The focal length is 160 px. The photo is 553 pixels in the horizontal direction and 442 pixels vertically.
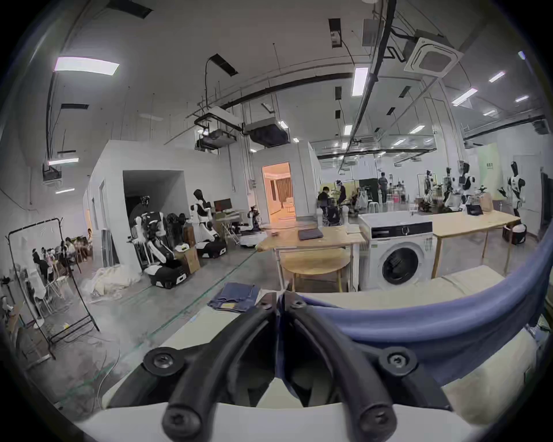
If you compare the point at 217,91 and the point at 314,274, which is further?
the point at 217,91

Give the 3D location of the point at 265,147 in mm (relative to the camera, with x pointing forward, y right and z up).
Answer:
(6408, -493, 3097)

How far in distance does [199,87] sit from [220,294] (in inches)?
242.93

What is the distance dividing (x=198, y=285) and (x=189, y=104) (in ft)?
20.644

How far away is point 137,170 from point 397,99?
410.80 inches

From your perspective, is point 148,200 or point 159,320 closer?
point 159,320

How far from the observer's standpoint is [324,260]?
1659mm

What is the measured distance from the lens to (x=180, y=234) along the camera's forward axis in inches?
153.77

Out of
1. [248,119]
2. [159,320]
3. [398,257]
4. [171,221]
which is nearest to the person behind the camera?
[398,257]

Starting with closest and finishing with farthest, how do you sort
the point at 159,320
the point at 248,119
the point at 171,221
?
the point at 159,320 < the point at 171,221 < the point at 248,119

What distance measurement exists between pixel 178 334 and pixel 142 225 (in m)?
2.290

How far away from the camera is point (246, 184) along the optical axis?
19.484 feet

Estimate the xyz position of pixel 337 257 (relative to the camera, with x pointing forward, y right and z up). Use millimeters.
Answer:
(1671, 656, -385)

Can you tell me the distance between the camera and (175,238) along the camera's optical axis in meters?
3.971

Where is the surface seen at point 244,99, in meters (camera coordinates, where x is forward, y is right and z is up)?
(3.219, -0.782, 2.972)

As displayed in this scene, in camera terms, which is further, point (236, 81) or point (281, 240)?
point (236, 81)

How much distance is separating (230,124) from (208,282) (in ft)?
14.811

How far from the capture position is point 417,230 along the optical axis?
38.66 inches

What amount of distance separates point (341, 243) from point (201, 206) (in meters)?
3.050

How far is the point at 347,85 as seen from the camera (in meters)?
4.635

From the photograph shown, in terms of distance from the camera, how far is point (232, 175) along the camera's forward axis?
19.597ft

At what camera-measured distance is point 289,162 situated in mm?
6020

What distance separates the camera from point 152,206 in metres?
4.729
